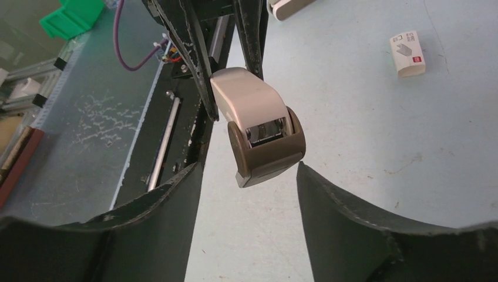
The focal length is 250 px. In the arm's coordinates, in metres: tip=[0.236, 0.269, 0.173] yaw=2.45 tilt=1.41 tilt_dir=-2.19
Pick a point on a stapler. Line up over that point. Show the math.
Stapler: at (258, 117)
Spot straight below the gripper: (303, 221)
Error right in the image ≈ 0.024 m, after correcting for the viewing angle (in raw pixels, the point is left of the landing spot)
Error up in the image ≈ 0.001 m
Image right, in the arm's axes = (cos(yaw), sin(yaw)) = (cos(2.45), sin(2.45)) = (-0.770, 0.638)
Image up, in the arm's axes = (-sin(yaw), cos(yaw)) = (-0.638, -0.770)
Move = error right × image right + error up × image up = 0.024 × (-0.770, 0.638) + 0.001 × (-0.638, -0.770) = (-0.019, 0.015) m
Goal = tip + move = (0.236, 0.269) + (-0.019, 0.015) = (0.217, 0.284) m
Distance to move = √((-0.019)² + 0.015²) = 0.024 m
Lined up to begin with (within 0.02 m)? 0.024 ≥ 0.02, so no
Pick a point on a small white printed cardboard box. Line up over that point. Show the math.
Small white printed cardboard box: at (407, 54)
Spot straight below the gripper: (303, 221)
Error right in the image ≈ 0.149 m
Error up in the image ≈ 0.178 m
Image right, in the arm's axes = (cos(yaw), sin(yaw)) = (cos(2.45), sin(2.45)) = (-0.770, 0.638)
Image up, in the arm's axes = (-sin(yaw), cos(yaw)) = (-0.638, -0.770)
Move = error right × image right + error up × image up = 0.149 × (-0.770, 0.638) + 0.178 × (-0.638, -0.770) = (-0.228, -0.042) m
Goal = tip + move = (0.236, 0.269) + (-0.228, -0.042) = (0.008, 0.227) m
Distance to move = √((-0.228)² + (-0.042)²) = 0.232 m
Lined up to begin with (within 0.02 m)? 0.232 ≥ 0.02, so no
